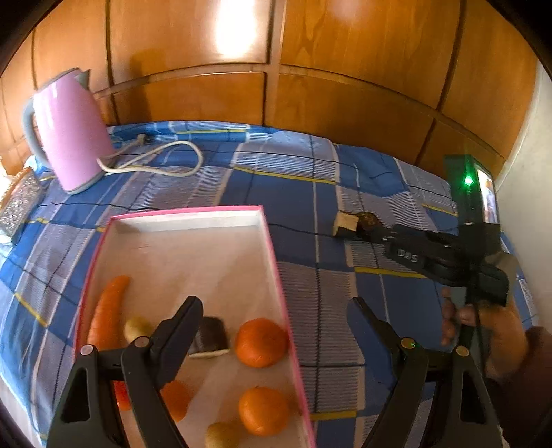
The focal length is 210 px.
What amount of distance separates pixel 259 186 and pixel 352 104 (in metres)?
0.275

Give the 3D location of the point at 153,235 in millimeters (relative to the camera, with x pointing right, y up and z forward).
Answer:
(-142, 5, 222)

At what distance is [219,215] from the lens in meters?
0.229

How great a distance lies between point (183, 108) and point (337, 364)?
51.3cm

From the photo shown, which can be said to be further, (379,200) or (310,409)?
(379,200)

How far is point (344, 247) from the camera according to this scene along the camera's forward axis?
248 mm

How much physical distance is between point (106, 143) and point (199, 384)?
436mm

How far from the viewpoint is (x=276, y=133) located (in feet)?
1.321

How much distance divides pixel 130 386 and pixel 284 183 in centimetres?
30.5

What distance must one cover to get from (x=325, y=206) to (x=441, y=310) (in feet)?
0.715

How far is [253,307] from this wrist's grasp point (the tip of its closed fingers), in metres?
0.064

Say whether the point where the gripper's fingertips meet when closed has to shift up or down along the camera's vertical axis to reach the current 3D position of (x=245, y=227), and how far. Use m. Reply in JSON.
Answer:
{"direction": "up", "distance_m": 0.049}

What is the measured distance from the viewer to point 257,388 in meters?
0.124

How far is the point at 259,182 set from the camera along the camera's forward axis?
308mm

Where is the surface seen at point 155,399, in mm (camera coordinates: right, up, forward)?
(-35, -48, 42)

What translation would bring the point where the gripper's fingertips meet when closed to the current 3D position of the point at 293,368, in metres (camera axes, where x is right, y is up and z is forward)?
(0.014, -0.060, 0.004)

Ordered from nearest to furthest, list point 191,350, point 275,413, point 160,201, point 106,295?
point 275,413
point 191,350
point 106,295
point 160,201

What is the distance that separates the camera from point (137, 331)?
0.442 ft

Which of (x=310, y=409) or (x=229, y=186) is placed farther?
(x=229, y=186)

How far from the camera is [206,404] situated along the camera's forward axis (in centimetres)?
12.4

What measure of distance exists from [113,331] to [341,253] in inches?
9.99

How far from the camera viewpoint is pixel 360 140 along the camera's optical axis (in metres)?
0.410

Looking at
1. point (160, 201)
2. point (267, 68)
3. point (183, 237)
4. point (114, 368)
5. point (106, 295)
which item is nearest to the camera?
point (114, 368)

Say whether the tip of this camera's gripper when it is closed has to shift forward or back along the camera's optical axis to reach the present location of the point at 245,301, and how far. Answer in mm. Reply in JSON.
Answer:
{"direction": "forward", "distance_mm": 58}

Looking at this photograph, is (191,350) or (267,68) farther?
(267,68)

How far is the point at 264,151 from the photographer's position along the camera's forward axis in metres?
0.348

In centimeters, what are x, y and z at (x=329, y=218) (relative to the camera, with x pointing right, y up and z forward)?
(7.5, 2.8, 27.7)
